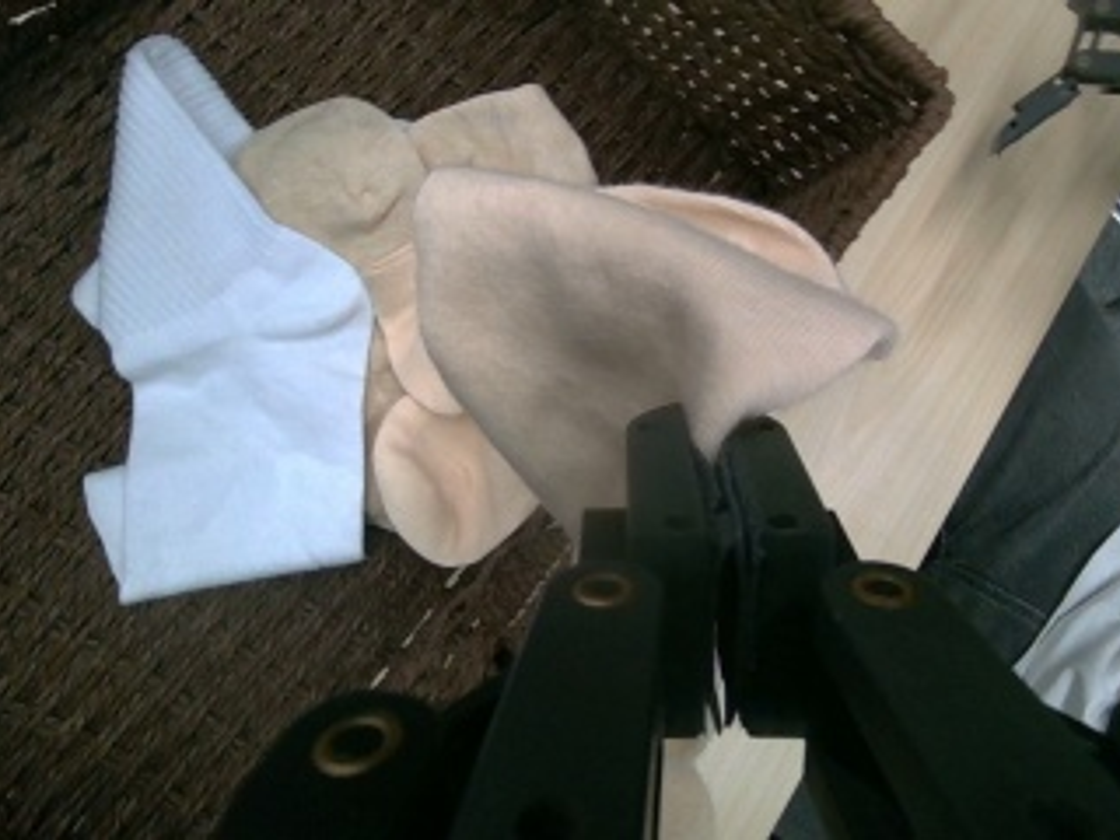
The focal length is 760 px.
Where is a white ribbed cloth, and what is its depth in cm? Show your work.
Position in the image: (222, 302)
Edges: (209, 75), (237, 578)
Apparent span = sqrt((237 - 209)**2 + (578 - 75)**2) = 504 px
Physical span ~ 18.5 cm
Distance from the camera = focal length * physical span / apparent span = 760 * 18.5 / 504 = 27.9 cm
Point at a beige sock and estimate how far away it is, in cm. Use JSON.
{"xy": [603, 316], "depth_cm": 12.2}
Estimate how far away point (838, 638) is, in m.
0.068
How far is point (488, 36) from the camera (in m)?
0.324
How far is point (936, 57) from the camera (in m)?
0.402
